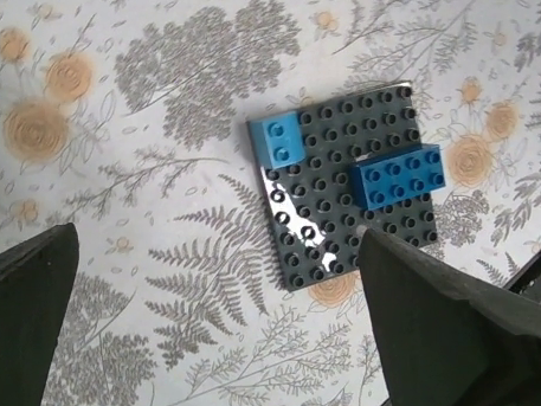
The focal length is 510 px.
<question>I need to know whether the blue block at (393, 178) is less than 10 centimeters from the hand's fingertips.</question>
<answer>No</answer>
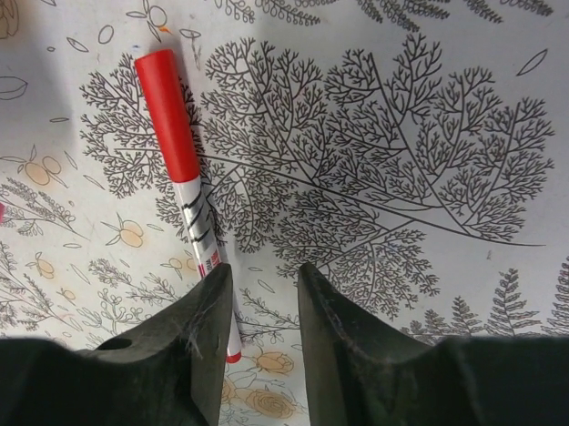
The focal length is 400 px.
<question>I need to know whether the red cap at (156, 65) is less than 10 centimeters from the hand's fingertips.</question>
<answer>Yes</answer>
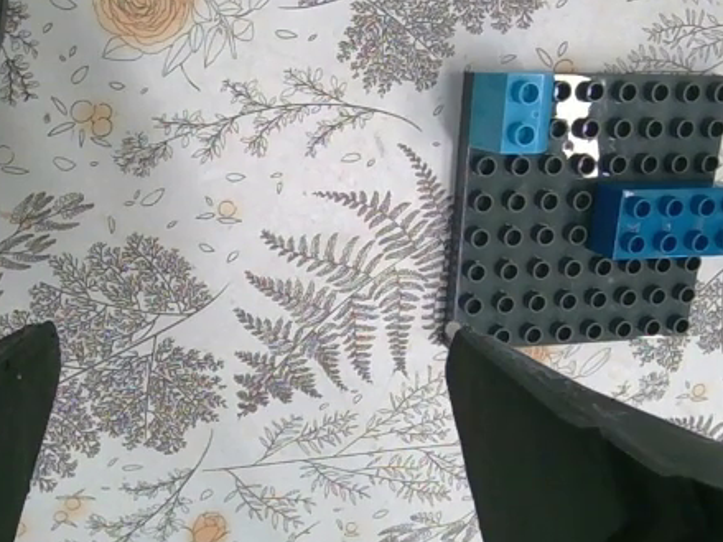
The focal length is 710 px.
<question>I need to know whether the blue block at (659, 221) is less than 20 centimeters from the hand's fingertips.</question>
<answer>No</answer>
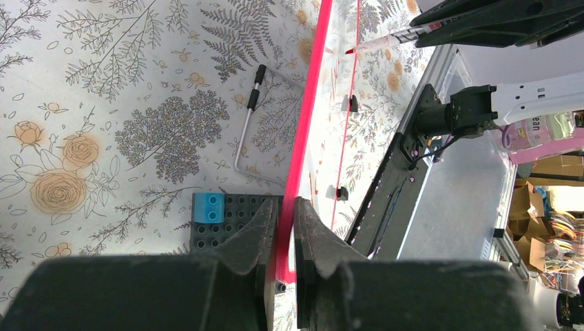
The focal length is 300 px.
<question>I need to know whether the blue block at (207, 201) is less than 30 centimeters from the hand's fingertips.</question>
<answer>Yes</answer>
